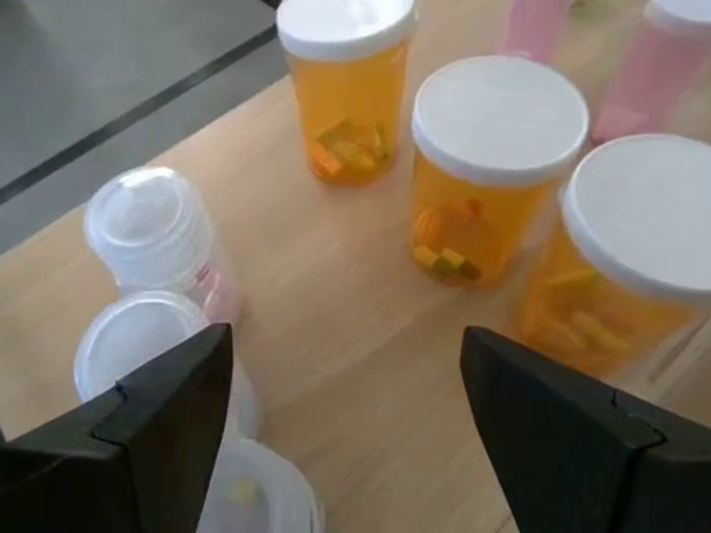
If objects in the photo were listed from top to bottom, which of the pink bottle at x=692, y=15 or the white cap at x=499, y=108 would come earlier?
The pink bottle.

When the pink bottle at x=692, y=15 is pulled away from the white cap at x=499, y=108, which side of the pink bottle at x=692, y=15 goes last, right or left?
Left.

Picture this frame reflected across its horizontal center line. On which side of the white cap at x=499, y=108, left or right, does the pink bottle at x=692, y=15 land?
Right.

